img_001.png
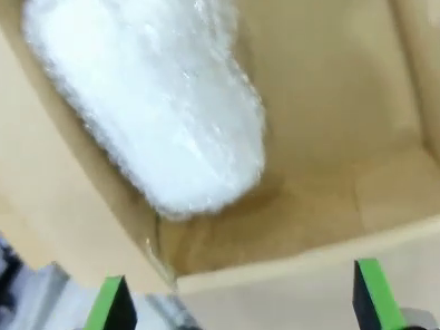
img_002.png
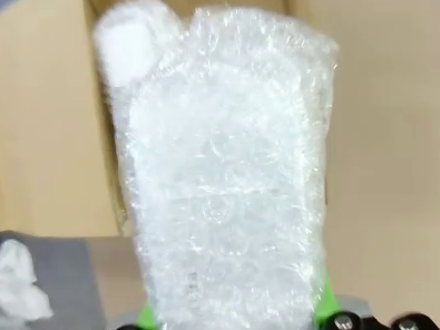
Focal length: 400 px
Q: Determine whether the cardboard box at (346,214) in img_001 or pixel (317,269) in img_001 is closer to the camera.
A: The cardboard box at (346,214) in img_001, I think.
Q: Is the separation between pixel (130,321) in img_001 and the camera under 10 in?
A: Yes
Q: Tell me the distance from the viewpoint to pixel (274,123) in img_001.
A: Close to 10.5 in.
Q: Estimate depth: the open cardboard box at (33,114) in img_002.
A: It's about 14.1 in away.
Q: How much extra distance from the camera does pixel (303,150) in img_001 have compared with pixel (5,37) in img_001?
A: It's 4.0 in deeper.
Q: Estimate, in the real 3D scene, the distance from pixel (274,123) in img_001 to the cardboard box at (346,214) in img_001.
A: Somewhere around 3.1 in.
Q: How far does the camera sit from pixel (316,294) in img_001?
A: 14.1 in, roughly.
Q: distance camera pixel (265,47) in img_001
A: The camera is 9.5 in from pixel (265,47) in img_001.
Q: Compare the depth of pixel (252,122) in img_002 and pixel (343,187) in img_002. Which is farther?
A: Pixel (343,187) in img_002.
